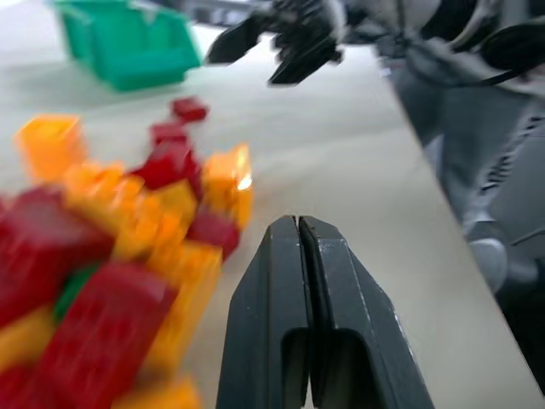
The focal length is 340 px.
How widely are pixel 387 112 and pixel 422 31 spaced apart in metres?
0.097

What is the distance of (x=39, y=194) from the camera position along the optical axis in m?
0.167

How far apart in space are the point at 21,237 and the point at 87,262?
0.090ft

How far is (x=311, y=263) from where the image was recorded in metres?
0.072

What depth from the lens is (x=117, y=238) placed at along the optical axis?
15.7 cm

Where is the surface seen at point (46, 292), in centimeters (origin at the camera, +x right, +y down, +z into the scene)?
(-9.4, 3.6, 13.8)

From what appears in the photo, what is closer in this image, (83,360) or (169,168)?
(83,360)

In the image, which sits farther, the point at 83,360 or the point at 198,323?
the point at 198,323

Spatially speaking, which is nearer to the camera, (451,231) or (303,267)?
(303,267)

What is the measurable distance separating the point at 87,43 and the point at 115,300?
0.388 metres

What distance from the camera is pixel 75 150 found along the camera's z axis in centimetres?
23.6

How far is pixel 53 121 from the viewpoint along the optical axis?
0.754 ft

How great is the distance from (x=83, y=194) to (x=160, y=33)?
0.391m

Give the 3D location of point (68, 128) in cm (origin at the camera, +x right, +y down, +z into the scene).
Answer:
(-14.1, -5.4, 23.0)

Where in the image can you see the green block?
[75, 287]

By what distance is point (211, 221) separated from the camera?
0.201 metres

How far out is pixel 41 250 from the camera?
13.3cm

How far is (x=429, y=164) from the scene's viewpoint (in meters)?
0.327
